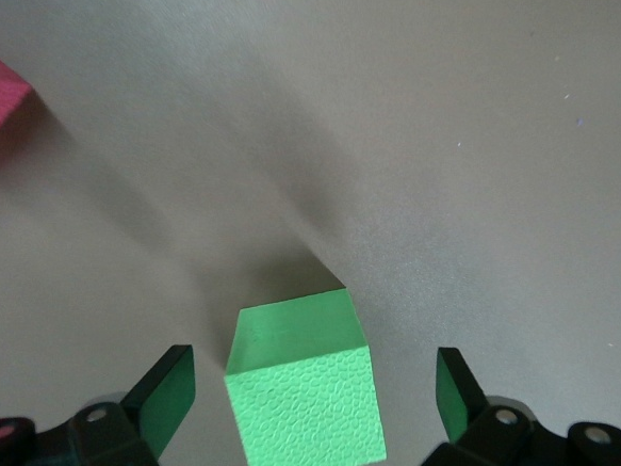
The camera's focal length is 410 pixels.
distance from fingertips to the pink block at (12, 87), in metres?
Answer:
0.179 m
Say how the jaws should travel, in their own frame, to arrive at the green block at (298, 380). Measure in metres.
Answer:
0.007 m left; 0.006 m down; 0.004 m forward
